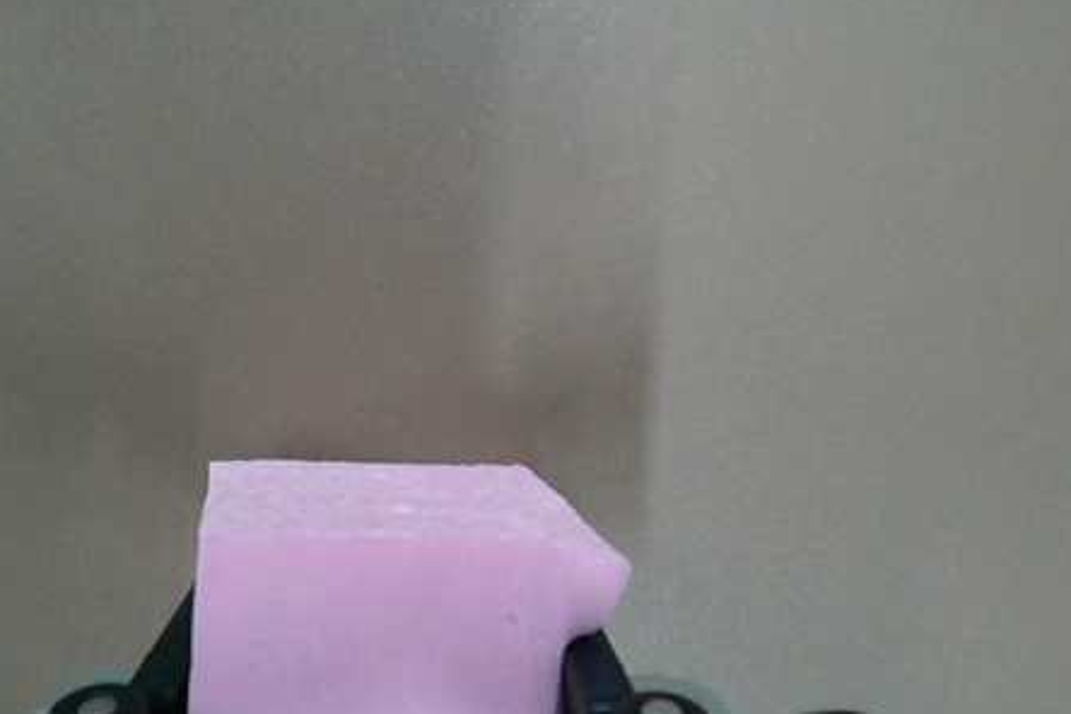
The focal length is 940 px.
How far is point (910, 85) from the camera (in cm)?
18.6
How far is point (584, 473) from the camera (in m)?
0.18
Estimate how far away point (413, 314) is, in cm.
18.2
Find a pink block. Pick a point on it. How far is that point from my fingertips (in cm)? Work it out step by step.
Where the fingertips would meet: pixel (390, 660), depth ≈ 16.4 cm
Pink block: pixel (389, 611), depth ≈ 12.3 cm
Forward = object depth − fingertip depth = 12.3 − 16.4 = -4.1 cm
Right of the fingertips ≈ 0.2 cm
Down from the fingertips ≈ -2.2 cm
Distance = √(forward² + right² + down²) = √((-4.1)² + 0.2² + (-2.2)²) = 4.7 cm
